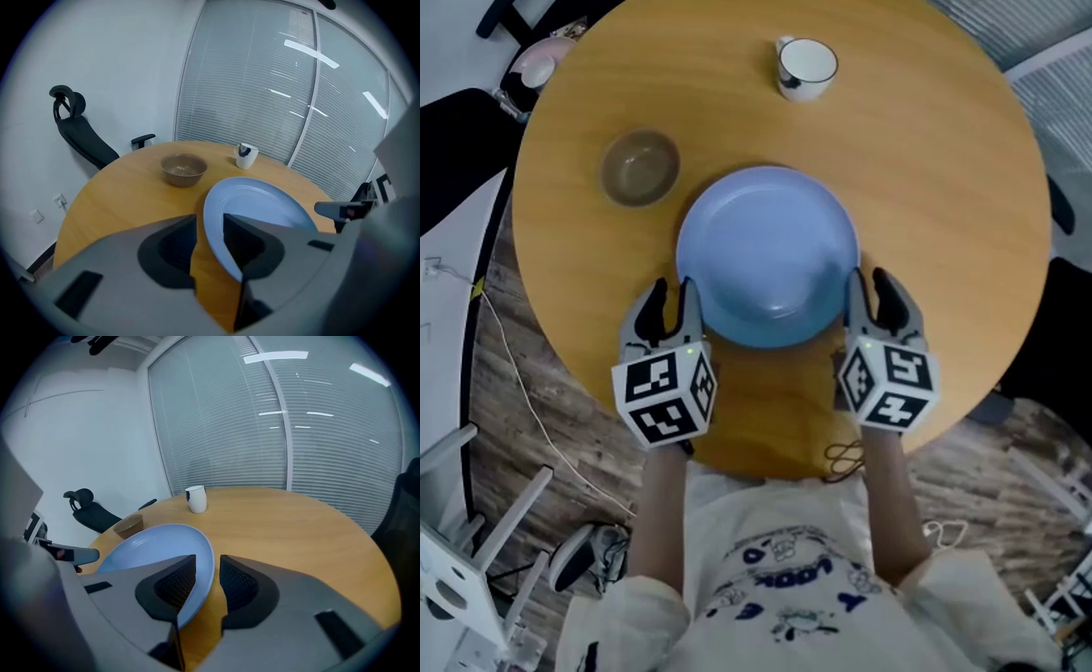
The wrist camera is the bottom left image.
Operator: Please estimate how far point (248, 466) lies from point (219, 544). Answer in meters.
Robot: 0.577 m.
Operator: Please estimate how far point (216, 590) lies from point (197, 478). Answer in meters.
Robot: 0.811 m.
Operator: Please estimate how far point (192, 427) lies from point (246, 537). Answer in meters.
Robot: 0.852 m.
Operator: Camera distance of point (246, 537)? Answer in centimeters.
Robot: 21.8 cm.
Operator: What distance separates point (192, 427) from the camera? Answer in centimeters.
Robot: 66.4 cm.
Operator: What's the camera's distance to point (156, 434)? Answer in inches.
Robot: 32.9 in.
